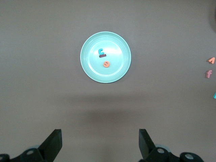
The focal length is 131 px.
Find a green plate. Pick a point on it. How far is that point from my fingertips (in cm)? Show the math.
Where the fingertips would meet: at (100, 131), depth ≈ 16.4 cm
Green plate: at (88, 69), depth ≈ 52.5 cm
Forward = object depth − fingertip depth = 52.5 − 16.4 = 36.1 cm
Right of the fingertips ≈ -7.2 cm
Down from the fingertips ≈ -11.6 cm
Distance = √(forward² + right² + down²) = √(36.1² + (-7.2)² + (-11.6)²) = 38.6 cm
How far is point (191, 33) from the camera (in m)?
0.522
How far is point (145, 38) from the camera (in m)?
0.524
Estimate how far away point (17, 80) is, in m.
0.543
